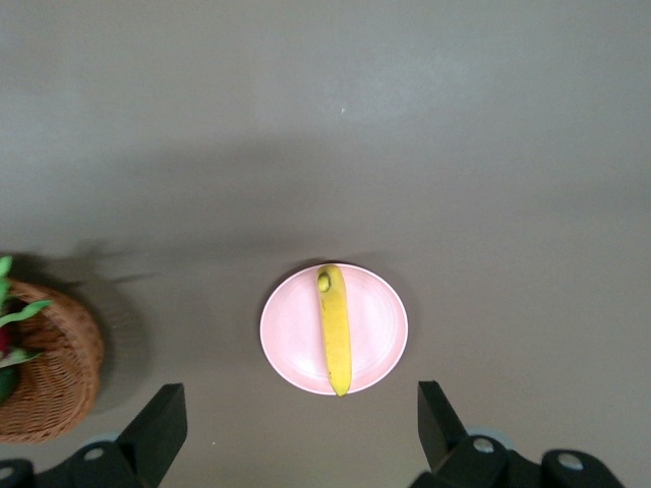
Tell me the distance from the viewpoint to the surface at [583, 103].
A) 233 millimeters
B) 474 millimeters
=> B
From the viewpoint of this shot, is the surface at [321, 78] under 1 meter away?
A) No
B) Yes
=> B
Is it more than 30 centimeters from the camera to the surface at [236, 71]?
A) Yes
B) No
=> A
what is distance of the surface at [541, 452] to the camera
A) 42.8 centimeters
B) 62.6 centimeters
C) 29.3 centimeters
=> B
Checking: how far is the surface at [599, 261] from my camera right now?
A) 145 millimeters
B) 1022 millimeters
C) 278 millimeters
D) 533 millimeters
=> D
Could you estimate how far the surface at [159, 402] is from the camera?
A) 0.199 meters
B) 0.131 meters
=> B
